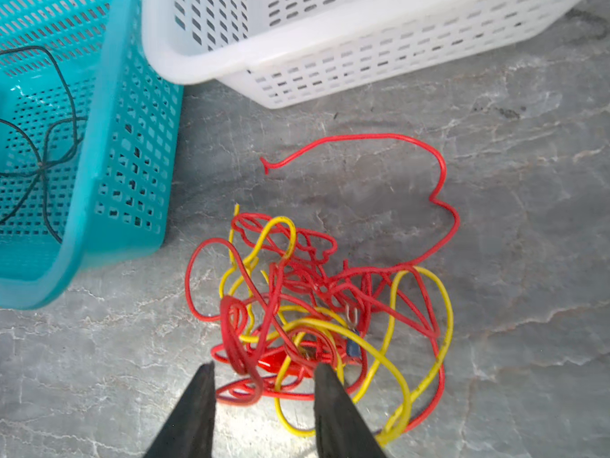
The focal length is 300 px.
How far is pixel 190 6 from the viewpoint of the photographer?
0.583 ft

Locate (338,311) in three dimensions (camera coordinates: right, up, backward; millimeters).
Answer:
(19, -46, -193)

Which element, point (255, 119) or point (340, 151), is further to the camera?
point (255, 119)

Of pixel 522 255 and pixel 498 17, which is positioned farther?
pixel 522 255

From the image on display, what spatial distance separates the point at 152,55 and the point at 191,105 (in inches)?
4.87

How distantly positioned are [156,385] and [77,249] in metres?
0.142

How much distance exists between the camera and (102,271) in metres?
0.256

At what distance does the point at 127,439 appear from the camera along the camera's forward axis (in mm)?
225

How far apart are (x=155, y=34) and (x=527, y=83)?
230 millimetres

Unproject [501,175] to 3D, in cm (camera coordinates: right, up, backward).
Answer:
(11.8, 3.2, -20.2)

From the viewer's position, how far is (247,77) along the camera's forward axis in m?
0.172

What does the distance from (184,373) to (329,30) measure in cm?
23.1

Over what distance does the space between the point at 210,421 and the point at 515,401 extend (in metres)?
0.170

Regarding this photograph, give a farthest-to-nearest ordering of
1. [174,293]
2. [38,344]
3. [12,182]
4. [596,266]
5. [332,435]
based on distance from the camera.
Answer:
[12,182] > [38,344] > [174,293] > [596,266] > [332,435]

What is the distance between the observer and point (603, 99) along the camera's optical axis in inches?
7.77

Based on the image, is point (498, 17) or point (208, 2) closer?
point (498, 17)

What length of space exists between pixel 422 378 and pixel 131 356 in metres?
0.216

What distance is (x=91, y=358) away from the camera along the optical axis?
244mm

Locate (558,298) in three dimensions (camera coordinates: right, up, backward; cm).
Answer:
(13.5, -3.4, -18.7)

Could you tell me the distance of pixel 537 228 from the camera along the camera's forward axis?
0.194 m

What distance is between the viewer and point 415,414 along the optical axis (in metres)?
0.191

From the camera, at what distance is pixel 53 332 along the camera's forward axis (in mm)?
257

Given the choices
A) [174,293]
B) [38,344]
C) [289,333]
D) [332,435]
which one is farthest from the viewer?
[38,344]
